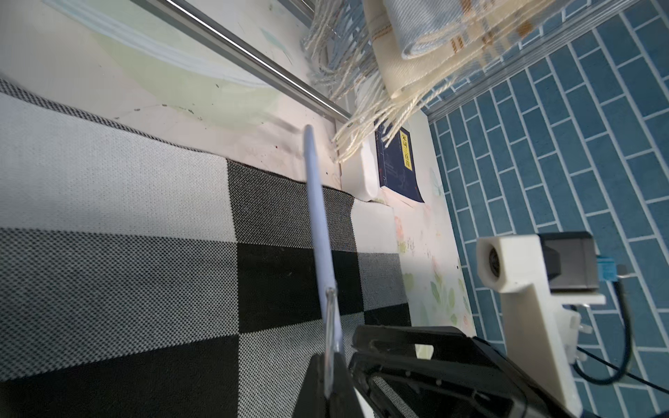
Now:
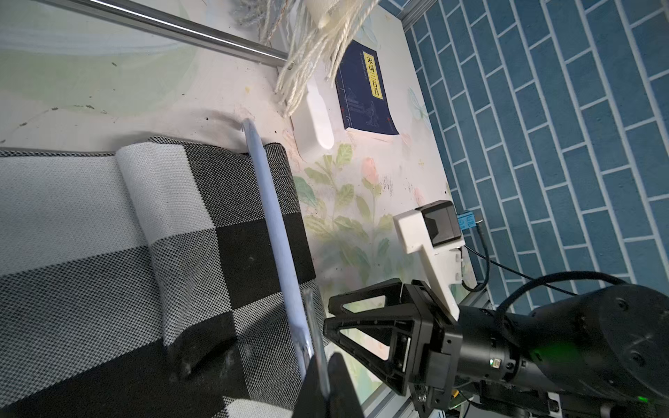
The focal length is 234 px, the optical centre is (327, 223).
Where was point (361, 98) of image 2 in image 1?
[396, 165]
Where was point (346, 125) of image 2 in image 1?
[382, 184]
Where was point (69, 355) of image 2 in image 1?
[103, 340]
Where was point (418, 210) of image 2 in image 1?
moved
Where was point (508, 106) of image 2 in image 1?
[519, 201]
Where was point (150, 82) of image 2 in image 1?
[240, 106]
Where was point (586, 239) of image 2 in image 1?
[600, 343]
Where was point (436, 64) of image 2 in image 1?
[454, 154]
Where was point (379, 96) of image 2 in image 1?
[410, 168]
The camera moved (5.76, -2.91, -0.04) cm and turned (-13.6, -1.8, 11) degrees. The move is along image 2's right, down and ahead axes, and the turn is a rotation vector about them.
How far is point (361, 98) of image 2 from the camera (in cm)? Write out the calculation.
Match in image 1: (396, 165)
Lens distortion: small, but non-square pixels can throw off triangulation
Estimated depth ≈ 43.7 cm
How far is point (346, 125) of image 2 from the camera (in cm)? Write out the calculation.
Match in image 1: (382, 184)
Lens distortion: small
With the camera's turn undone = (382, 184) rotated by (13.6, 1.8, -11) degrees = (380, 111)
Shift in x = 380 − 346 = 34 px
Pixels from centre = 380 − 327 = 53 px
Depth = (focal length × move right − pixels from centre × move ahead) ÷ shift = (234 × 5.76 − 53 × (-0.04)) ÷ 34 = (1347.84 − (-2.12)) ÷ 34 = 1349.96 ÷ 34 = 39.7 cm
